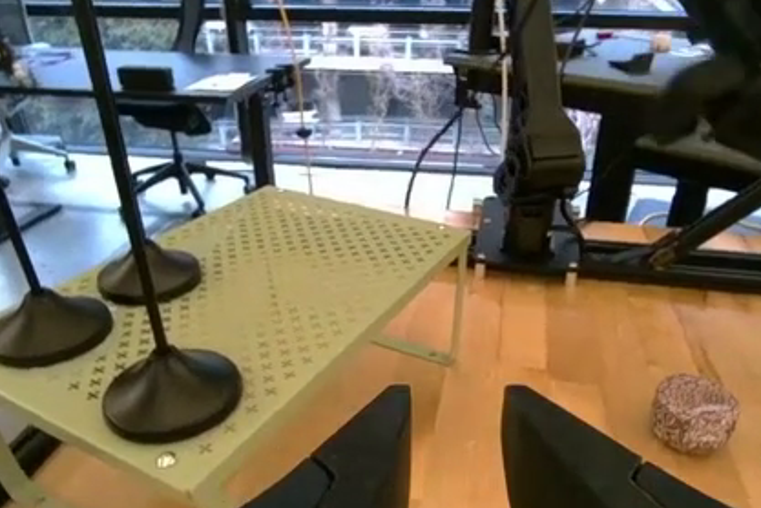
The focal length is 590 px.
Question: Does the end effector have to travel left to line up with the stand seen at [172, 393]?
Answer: yes

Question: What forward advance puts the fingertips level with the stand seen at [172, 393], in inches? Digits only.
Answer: 6.4

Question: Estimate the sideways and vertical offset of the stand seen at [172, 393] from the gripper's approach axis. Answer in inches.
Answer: 4.8 to the left, 3.3 down

